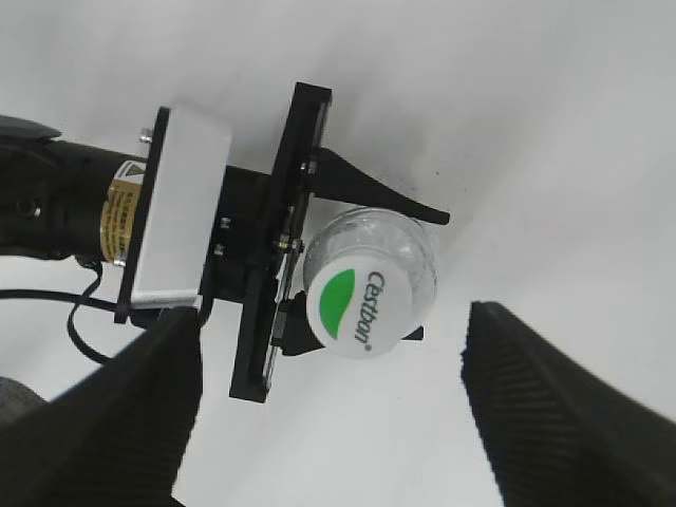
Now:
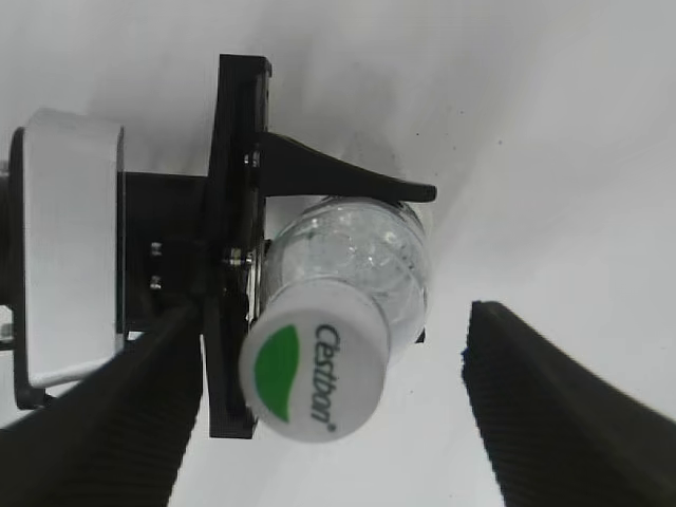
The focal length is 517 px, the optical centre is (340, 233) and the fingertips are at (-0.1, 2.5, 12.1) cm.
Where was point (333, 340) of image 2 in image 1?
[380, 283]
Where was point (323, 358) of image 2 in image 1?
[370, 296]
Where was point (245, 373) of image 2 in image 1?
[313, 299]
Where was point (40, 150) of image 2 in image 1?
[181, 124]
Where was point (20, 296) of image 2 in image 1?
[141, 229]
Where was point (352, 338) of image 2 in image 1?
[392, 284]
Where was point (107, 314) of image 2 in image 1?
[201, 255]
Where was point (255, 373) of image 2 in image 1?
[320, 300]
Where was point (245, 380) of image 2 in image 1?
[312, 304]
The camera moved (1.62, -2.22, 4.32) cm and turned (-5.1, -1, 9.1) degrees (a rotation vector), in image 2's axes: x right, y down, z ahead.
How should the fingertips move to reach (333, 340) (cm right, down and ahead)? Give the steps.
Match in image 1: (380, 283)
Lens distortion: small
With the camera's turn undone = (380, 283) rotated by (5.1, 1, -9.1) degrees = (393, 229)
Shift in y = 229 - 340 = -111 px
Pixels from centre = 229 - 233 = -4 px
Depth = (focal length · move down - pixels from centre · move ahead) / shift = (517 · (-2.22) - (-4) · 4.32) / (-111) = (-1147.74 - (-17.28)) / (-111) = -1130.46 / (-111) = 10.2 cm
Right of the camera = (x - centre x) · depth / focal length = (333 - 340) · 10.2 / 517 = -0.1 cm
Down from the camera = (y - centre y) · depth / focal length = (340 - 233) · 10.2 / 517 = 2.1 cm
Offset = (right, down, depth) - fingertips = (-0.1, 2.1, 10.2) - (-0.1, 2.5, 12.1) = (0.0, -0.4, -1.9) cm
Between the fingers? maybe
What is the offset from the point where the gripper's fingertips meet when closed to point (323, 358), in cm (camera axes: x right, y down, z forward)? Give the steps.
Match in image 1: (370, 296)
Lens distortion: small
With the camera's turn undone = (370, 296) rotated by (5.1, 1, -9.1) degrees = (385, 244)
Shift in y = 244 - 358 = -114 px
Pixels from centre = 244 - 233 = 11 px
Depth = (focal length · move down - pixels from centre · move ahead) / shift = (517 · (-2.22) - 11 · 4.32) / (-114) = (-1147.74 - 47.52) / (-114) = -1195.26 / (-114) = 10.5 cm
Right of the camera = (x - centre x) · depth / focal length = (323 - 340) · 10.5 / 517 = -0.3 cm
Down from the camera = (y - centre y) · depth / focal length = (358 - 233) · 10.5 / 517 = 2.5 cm
Offset = (right, down, depth) - fingertips = (-0.3, 2.5, 10.5) - (-0.1, 2.5, 12.1) = (-0.2, 0.0, -1.6) cm
Between the fingers? yes
